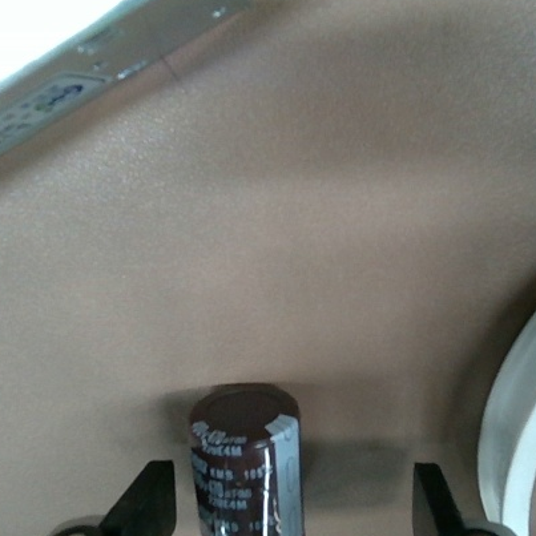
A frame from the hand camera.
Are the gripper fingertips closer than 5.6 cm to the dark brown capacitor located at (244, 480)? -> Yep
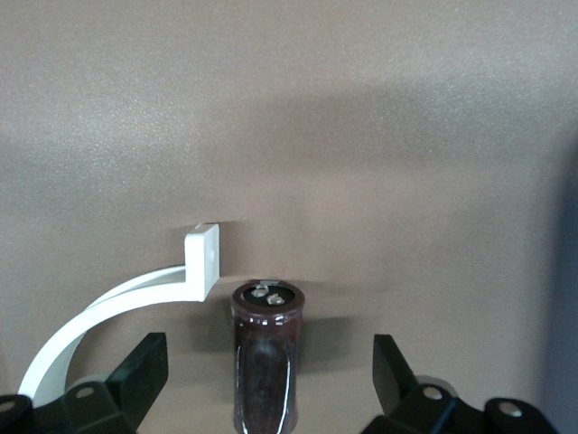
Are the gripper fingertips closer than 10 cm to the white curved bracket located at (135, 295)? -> Yep
